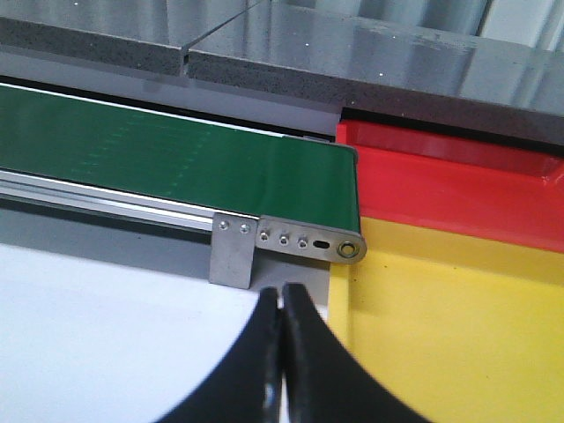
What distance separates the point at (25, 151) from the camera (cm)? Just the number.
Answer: 34.8
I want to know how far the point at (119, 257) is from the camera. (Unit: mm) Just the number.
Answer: 362
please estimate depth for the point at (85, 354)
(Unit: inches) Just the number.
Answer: 11.1
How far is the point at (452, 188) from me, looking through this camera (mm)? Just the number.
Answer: 549
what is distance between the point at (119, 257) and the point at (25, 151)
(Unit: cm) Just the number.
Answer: 11.1
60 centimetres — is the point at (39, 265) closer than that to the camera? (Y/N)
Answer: Y
